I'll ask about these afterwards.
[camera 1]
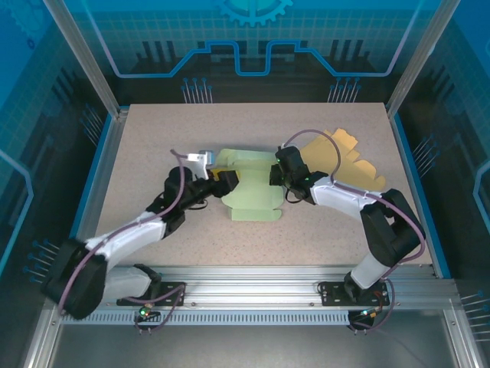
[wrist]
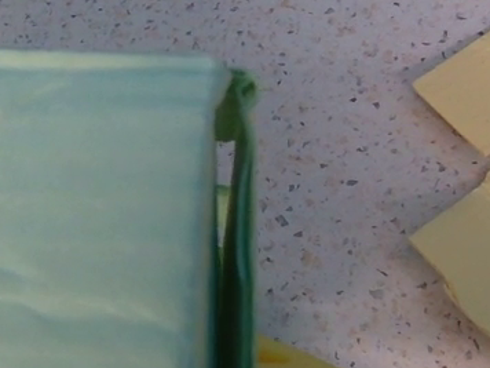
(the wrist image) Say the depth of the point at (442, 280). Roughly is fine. The depth is 18 cm.
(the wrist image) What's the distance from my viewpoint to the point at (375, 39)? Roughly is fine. The point at (375, 39) sits about 21 cm away.
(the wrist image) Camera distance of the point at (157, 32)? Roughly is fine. 23 cm or so.
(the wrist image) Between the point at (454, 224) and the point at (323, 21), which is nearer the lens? The point at (454, 224), it seems.
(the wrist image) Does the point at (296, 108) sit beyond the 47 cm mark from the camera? nope
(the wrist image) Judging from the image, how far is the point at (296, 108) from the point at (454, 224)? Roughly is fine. roughly 7 cm
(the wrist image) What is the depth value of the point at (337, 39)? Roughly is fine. The depth is 21 cm.
